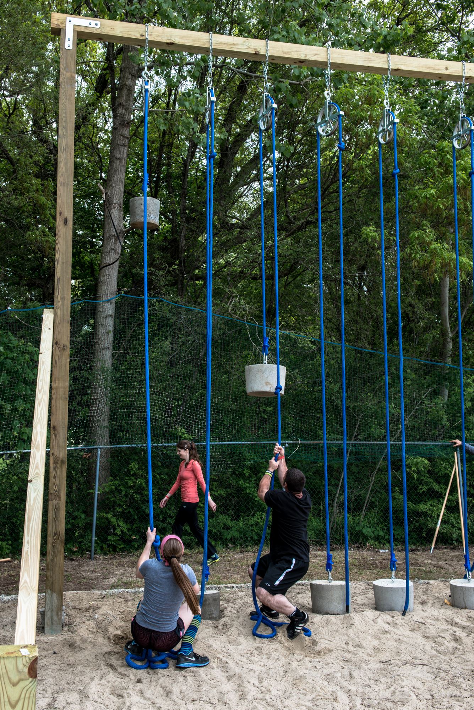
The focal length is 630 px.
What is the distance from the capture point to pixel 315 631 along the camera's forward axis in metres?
4.34

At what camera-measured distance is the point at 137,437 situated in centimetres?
764

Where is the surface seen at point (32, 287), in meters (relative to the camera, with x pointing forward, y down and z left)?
(10.16, -1.10, 3.30)

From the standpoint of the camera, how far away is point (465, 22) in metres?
10.6

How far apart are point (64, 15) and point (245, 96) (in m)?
6.44

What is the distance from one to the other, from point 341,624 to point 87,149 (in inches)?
356

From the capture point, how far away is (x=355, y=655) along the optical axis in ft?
12.9

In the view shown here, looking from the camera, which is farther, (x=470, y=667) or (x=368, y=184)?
(x=368, y=184)

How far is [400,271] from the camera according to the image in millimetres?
9945

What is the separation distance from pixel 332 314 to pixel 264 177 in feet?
8.73

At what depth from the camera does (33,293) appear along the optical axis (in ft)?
33.2

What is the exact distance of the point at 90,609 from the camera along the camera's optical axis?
4859mm

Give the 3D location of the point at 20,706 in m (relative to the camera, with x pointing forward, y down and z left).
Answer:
(1.12, 0.63, 0.38)

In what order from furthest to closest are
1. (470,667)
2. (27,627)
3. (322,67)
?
(322,67) → (470,667) → (27,627)

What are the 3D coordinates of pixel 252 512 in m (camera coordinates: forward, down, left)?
(8.46, 2.12, -0.21)

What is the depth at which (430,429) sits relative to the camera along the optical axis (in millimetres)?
8664

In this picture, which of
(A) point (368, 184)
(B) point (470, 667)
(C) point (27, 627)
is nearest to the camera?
(C) point (27, 627)

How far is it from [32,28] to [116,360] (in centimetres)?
478

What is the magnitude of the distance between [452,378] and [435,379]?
0.79ft

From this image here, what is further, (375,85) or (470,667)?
(375,85)

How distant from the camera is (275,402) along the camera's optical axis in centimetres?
849

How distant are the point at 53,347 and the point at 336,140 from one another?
275 inches

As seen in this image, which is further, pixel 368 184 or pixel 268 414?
pixel 368 184
